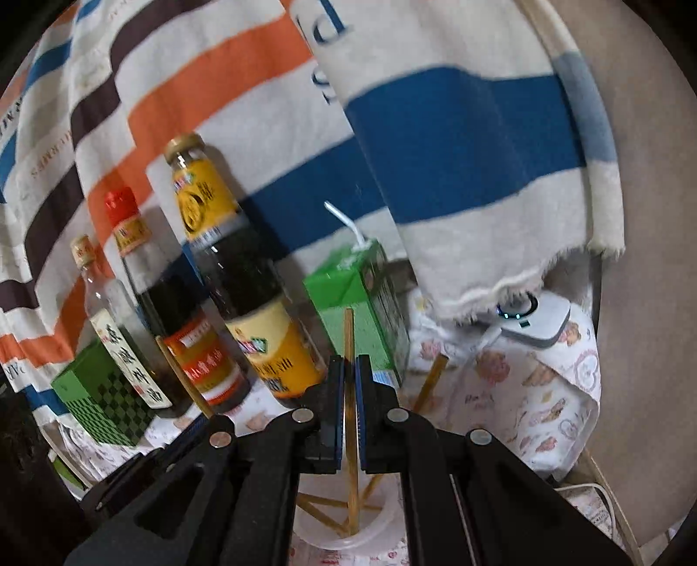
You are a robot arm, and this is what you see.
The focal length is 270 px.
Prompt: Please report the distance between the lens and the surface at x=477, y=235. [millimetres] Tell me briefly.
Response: The depth of the surface at x=477, y=235 is 105 mm.

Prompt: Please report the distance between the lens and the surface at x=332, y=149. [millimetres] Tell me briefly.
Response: The depth of the surface at x=332, y=149 is 184 mm.

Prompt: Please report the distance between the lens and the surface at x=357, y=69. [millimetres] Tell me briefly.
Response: The depth of the surface at x=357, y=69 is 85 mm.

